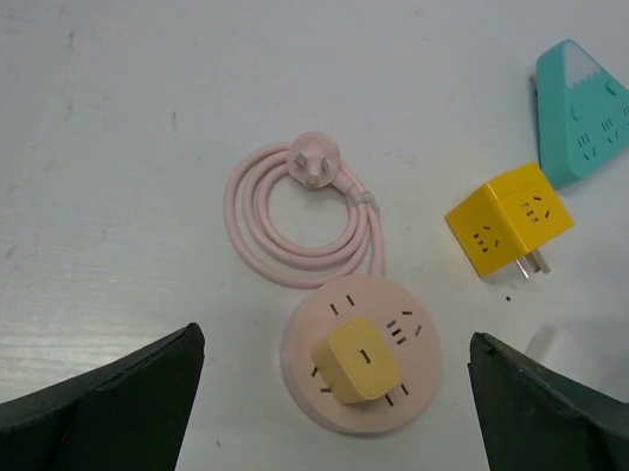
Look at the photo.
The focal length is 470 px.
Q1. After exchanging the two side halves of this picture, would the right half contain the plug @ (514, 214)? Answer in JSON.
A1. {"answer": "no"}

Q2. If a sheet were pulled sideways across the picture so it covered the pink round socket hub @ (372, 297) before the plug, which side would it come from, left or right? Answer in JSON.
A2. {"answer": "left"}

